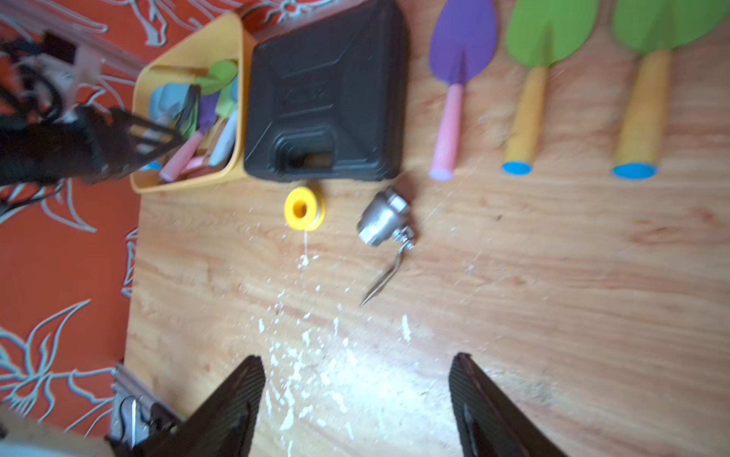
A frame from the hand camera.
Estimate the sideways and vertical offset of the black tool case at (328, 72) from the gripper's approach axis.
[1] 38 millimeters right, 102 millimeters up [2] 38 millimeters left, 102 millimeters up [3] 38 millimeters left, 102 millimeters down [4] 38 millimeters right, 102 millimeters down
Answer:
[2] 38 millimeters left, 102 millimeters up
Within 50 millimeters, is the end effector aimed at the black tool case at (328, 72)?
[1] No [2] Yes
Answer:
[1] No
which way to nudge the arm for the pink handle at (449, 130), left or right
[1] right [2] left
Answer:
[1] right
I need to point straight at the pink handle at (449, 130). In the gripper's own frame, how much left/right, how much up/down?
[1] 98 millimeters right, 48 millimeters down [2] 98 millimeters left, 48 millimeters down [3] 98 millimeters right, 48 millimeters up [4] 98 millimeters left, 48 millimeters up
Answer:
[3] 98 millimeters right, 48 millimeters up
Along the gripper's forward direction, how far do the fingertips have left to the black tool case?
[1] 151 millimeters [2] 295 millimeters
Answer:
[2] 295 millimeters
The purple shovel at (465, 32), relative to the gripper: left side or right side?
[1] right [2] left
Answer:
[1] right
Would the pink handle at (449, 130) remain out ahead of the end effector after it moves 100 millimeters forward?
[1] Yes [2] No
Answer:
[1] Yes
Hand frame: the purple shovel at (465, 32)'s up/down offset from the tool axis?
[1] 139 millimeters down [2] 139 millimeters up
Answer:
[2] 139 millimeters up
